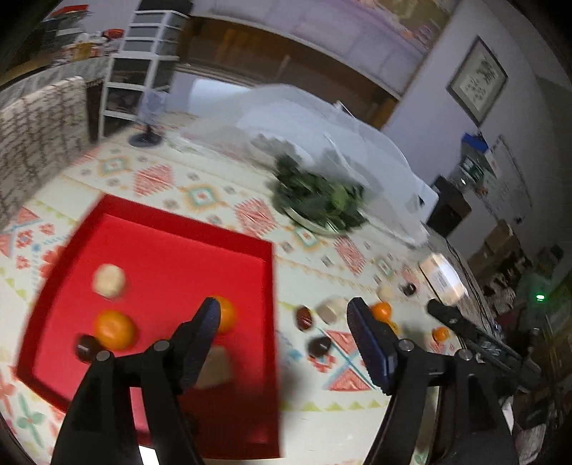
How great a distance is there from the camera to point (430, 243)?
27.36 inches

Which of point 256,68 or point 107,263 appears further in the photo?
point 256,68

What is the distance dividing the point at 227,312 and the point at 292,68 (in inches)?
60.19

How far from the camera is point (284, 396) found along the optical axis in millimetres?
179

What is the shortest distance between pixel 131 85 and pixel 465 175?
8.055ft

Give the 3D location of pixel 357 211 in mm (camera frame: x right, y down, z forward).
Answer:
(137, -58, 395)

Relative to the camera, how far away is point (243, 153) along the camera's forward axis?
1.473ft

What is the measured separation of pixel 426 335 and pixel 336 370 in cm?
24.0

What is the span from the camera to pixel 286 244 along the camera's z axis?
336mm

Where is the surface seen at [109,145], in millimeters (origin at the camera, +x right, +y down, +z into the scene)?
(-357, -199, 309)

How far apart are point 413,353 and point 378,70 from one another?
1555mm

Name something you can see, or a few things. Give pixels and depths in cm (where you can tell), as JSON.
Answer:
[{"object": "pale round fruit", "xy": [109, 281], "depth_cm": 15.1}, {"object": "clear mesh cover", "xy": [322, 118]}, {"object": "red tray", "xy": [172, 222], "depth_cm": 23.6}, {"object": "dark fruit", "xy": [85, 348]}, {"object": "white box", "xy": [443, 277], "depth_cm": 43.1}, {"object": "patterned chair", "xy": [39, 132]}]

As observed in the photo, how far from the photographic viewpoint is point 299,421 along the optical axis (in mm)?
163

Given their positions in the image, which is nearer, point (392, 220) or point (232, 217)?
point (232, 217)

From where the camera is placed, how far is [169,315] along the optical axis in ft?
0.605

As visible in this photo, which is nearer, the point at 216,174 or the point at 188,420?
the point at 188,420

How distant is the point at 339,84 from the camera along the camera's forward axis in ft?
3.832

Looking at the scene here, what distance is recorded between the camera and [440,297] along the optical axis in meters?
0.434
